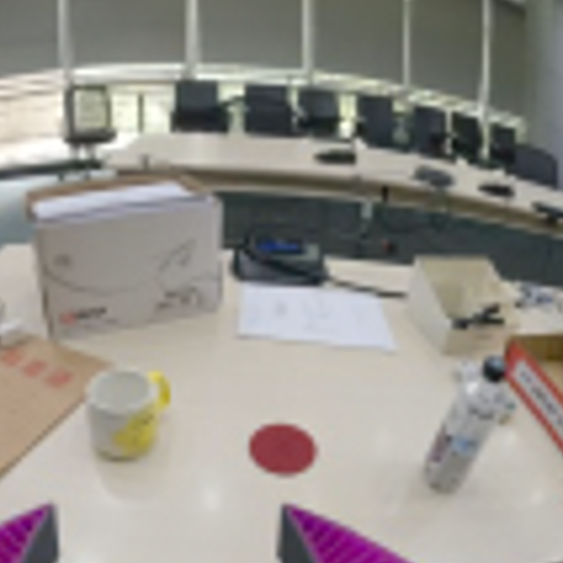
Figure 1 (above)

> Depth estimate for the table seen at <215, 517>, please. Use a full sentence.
Along the camera's viewing axis, the table seen at <215, 517> is 47 cm out.
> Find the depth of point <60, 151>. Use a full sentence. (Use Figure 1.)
The depth of point <60, 151> is 486 cm.
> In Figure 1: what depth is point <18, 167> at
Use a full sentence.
Along the camera's viewing axis, point <18, 167> is 452 cm out.
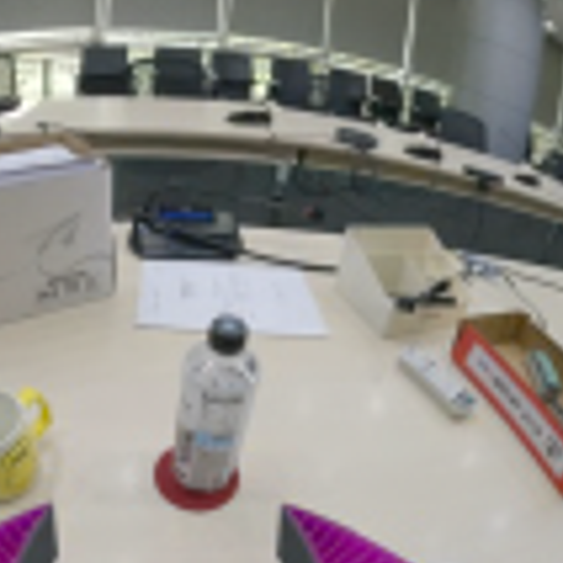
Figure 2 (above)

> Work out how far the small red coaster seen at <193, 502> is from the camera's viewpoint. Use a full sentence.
From the lens, the small red coaster seen at <193, 502> is about 42 cm away.
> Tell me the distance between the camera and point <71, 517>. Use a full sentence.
The camera is separated from point <71, 517> by 37 cm.
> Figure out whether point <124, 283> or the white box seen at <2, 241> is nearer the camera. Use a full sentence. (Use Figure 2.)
From the camera's viewpoint, the closer of the white box seen at <2, 241> and point <124, 283> is the white box seen at <2, 241>.
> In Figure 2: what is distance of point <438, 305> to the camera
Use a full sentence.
Seen from the camera, point <438, 305> lies at a depth of 75 cm.
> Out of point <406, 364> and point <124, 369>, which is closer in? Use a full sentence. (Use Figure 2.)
Weighing point <406, 364> against point <124, 369> for camera distance, the nearer is point <124, 369>.
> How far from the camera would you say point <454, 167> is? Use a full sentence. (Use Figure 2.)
Relative to the camera, point <454, 167> sits at a depth of 235 cm.
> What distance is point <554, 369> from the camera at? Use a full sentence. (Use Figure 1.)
Point <554, 369> is at a depth of 85 cm.
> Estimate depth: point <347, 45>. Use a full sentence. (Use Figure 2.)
As far as I can tell, point <347, 45> is 548 cm from the camera.
